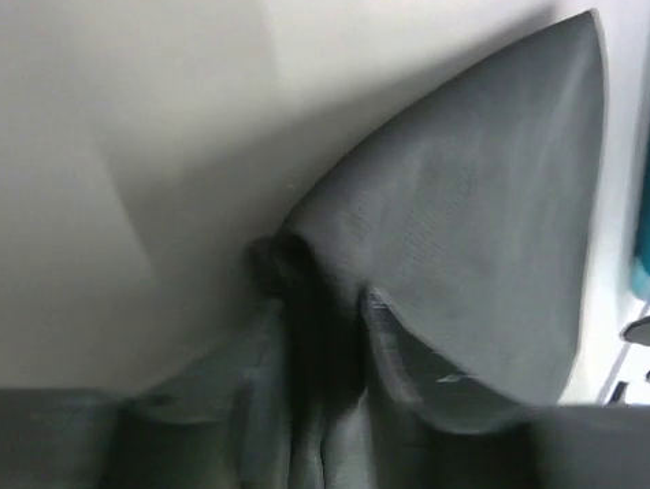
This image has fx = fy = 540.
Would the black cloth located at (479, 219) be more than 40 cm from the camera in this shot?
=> no
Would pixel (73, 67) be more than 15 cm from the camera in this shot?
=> no
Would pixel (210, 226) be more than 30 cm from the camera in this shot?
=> no
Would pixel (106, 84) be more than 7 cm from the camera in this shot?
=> yes
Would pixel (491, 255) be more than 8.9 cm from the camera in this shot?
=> yes
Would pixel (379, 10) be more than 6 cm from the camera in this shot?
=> yes
